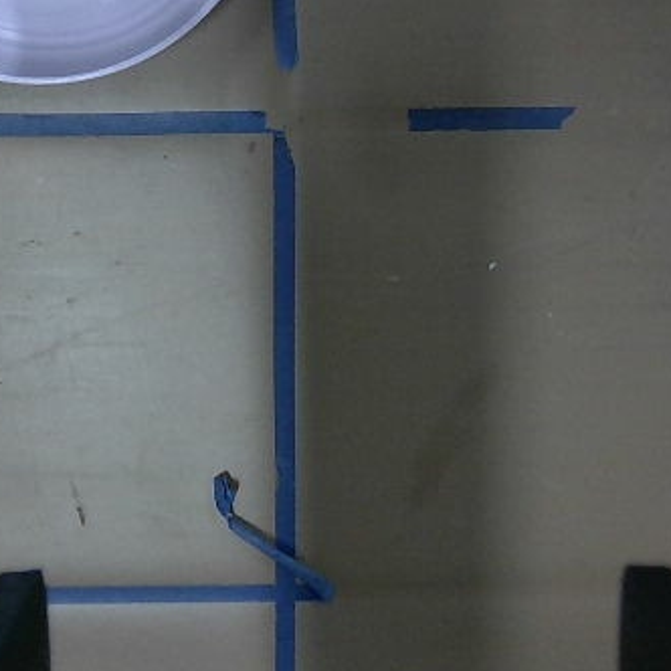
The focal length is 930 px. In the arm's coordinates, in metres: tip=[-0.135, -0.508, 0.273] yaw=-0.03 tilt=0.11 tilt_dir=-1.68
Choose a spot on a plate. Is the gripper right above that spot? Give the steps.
Plate: at (87, 7)
Where the gripper would land: (298, 235)
Error right in the image ≈ -0.091 m
Error up in the image ≈ 0.103 m
Image right, in the arm's axes = (cos(yaw), sin(yaw)) = (cos(-0.03), sin(-0.03)) = (1.000, -0.030)
Image up, in the arm's axes = (-sin(yaw), cos(yaw)) = (0.030, 1.000)
Move = error right × image right + error up × image up = -0.091 × (1.000, -0.030) + 0.103 × (0.030, 1.000) = (-0.088, 0.106) m
New position = tip + move = (-0.135, -0.508) + (-0.088, 0.106) = (-0.223, -0.402) m
Length of the move = √((-0.088)² + 0.106²) = 0.138 m
Lined up (within 0.02 m)? 0.138 ≥ 0.02, so no
